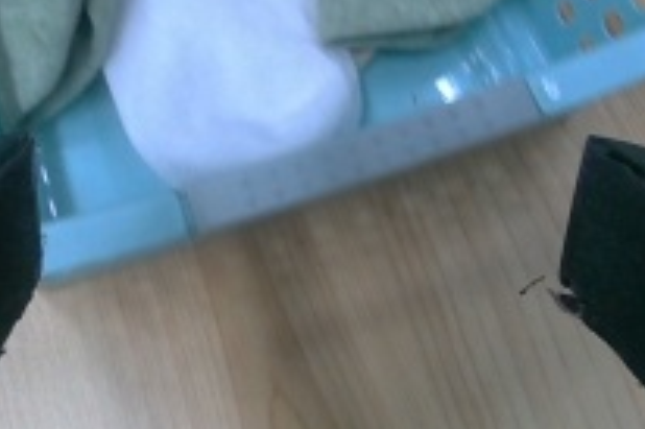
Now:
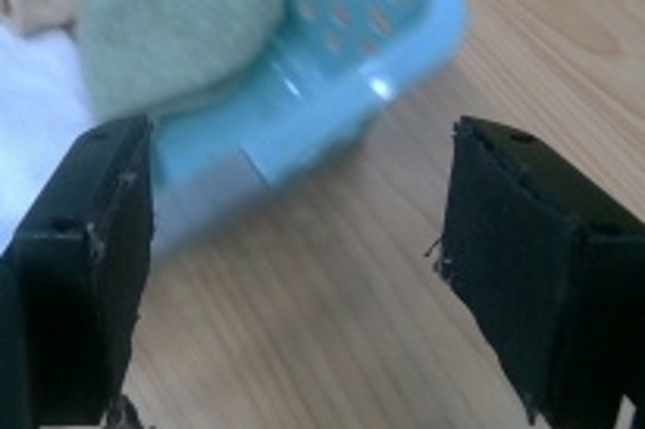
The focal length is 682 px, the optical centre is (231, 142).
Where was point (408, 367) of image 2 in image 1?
[576, 342]
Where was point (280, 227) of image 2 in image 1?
[471, 180]
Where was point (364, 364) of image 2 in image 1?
[533, 329]
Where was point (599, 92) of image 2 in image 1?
out of view
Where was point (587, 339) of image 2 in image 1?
on the gripper
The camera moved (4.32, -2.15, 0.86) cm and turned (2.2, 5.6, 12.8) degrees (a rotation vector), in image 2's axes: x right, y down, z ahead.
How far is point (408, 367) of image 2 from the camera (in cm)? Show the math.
Same point in image 1: (576, 342)
Lens distortion: small
Corrected for the turn = (576, 342) rotated by (-2.2, -5.6, -12.8) degrees = (536, 289)
Disparity in x = 536 − 408 = 128 px
Pixels from centre = 536 − 231 = 305 px
Depth = (focal length × move right − pixels from centre × move ahead) / disparity = (682 × 4.32 − 305 × 0.86) / 128 = (2946.24 − 262.3) / 128 = 2683.94 / 128 = 21.0 cm
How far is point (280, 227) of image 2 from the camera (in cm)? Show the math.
Same point in image 1: (471, 180)
Lens distortion: small
Corrected for the turn = (471, 180) rotated by (-2.2, -5.6, -12.8) degrees = (404, 159)
Disparity in x = 404 − 280 = 124 px
Pixels from centre = 404 − 231 = 173 px
Depth = (focal length × move right − pixels from centre × move ahead) / disparity = (682 × 4.32 − 173 × 0.86) / 124 = (2946.24 − 148.78) / 124 = 2797.46 / 124 = 22.6 cm
